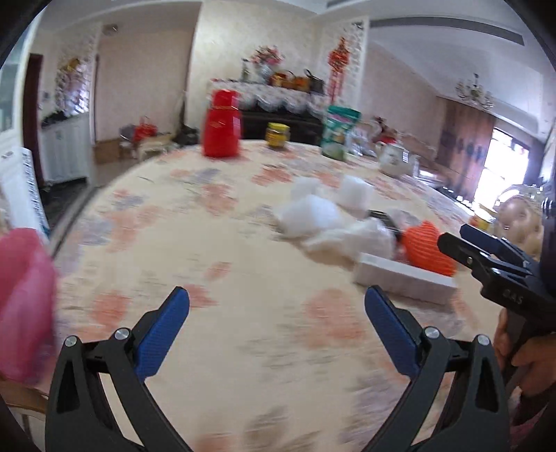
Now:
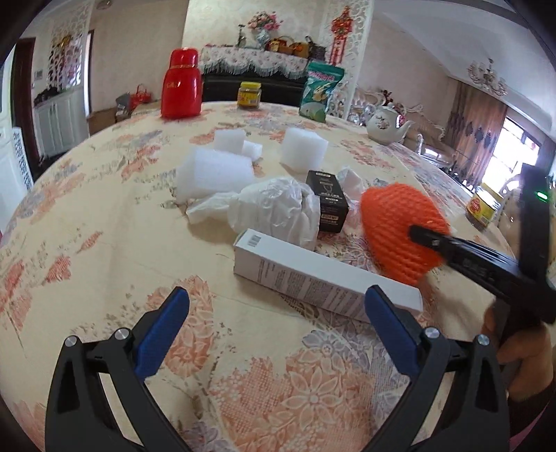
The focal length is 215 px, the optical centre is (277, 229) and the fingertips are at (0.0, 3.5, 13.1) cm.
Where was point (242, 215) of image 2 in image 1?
[354, 244]
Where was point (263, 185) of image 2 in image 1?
[364, 224]
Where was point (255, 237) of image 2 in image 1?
[370, 257]
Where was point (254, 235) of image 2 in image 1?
[369, 256]
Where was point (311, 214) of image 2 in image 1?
[390, 241]
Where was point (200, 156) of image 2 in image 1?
[311, 202]
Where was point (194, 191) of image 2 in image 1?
[311, 229]
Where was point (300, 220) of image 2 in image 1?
[388, 245]
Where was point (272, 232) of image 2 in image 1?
[375, 254]
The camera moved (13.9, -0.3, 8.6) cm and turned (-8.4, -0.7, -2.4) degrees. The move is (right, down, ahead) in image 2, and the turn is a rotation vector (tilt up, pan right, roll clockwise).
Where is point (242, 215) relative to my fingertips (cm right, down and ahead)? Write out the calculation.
In image 1: (354, 244)
Lens distortion: small
Corrected for the turn = (354, 244) rotated by (8.4, 0.7, 2.4) degrees = (357, 216)
Parallax in x = 357 - 242 = 115 px
Pixels from centre = 357 - 277 = 80 px
Depth = (focal length * move right - pixels from centre * move ahead) / parallax = (215 * 13.9 - 80 * 8.6) / 115 = (2988.5 - 688) / 115 = 2300.5 / 115 = 20.0 cm
Right of the camera = (x - centre x) * depth / focal length = (242 - 277) * 20.0 / 215 = -3.3 cm
Down from the camera = (y - centre y) * depth / focal length = (215 - 229) * 20.0 / 215 = -1.3 cm
From the fingertips = (right, down, depth) - fingertips = (-3.3, -1.3, 20.0) - (0.0, 3.5, 13.1) = (-3.3, -4.8, 6.9) cm
If I closed now, would that point be between the fingertips? no
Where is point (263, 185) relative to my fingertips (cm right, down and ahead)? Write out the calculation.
In image 1: (364, 224)
Lens distortion: too large to triangulate
Depth ~ 19.1 cm
Right of the camera = (x - centre x) * depth / focal length = (263 - 277) * 19.1 / 215 = -1.2 cm
Down from the camera = (y - centre y) * depth / focal length = (185 - 229) * 19.1 / 215 = -3.9 cm
From the fingertips = (right, down, depth) - fingertips = (-1.2, -3.9, 19.1) - (0.0, 3.5, 13.1) = (-1.2, -7.4, 6.0) cm
If I closed now, would that point be between the fingertips? no
